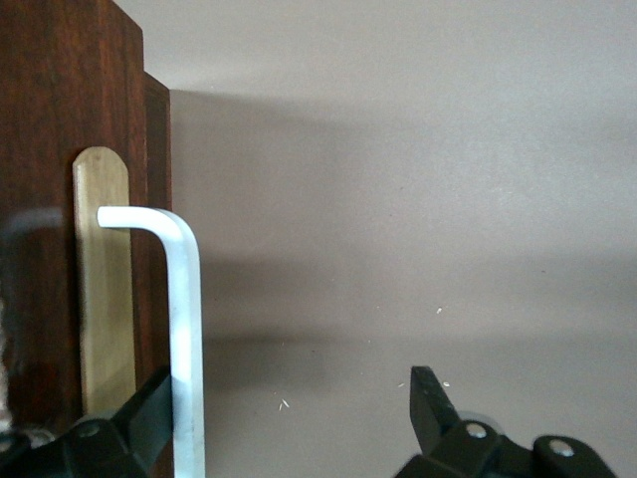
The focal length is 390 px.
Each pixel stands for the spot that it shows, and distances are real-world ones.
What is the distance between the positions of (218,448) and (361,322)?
0.152m

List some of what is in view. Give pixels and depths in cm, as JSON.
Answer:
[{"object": "white bar", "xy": [185, 339], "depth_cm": 13.6}]

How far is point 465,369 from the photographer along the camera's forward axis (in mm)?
280

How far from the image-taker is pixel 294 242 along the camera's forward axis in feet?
0.930

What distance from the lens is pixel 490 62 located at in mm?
264

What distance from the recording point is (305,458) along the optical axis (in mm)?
295

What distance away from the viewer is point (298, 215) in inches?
11.10

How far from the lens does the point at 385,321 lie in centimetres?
28.2

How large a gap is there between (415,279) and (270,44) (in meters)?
0.198

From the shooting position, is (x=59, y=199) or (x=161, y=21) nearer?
(x=59, y=199)

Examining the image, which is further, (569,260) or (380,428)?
(380,428)

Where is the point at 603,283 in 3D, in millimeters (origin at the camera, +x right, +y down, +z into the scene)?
(197, 28, 267)

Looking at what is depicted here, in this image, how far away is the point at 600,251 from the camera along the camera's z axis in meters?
0.266

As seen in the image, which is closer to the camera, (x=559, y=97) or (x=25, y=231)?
(x=25, y=231)

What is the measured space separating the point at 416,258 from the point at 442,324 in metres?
0.051

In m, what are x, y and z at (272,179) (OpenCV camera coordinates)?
(-0.036, -0.046, 0.282)

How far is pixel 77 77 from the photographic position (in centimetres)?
13.7

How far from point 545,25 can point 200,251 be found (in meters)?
0.289
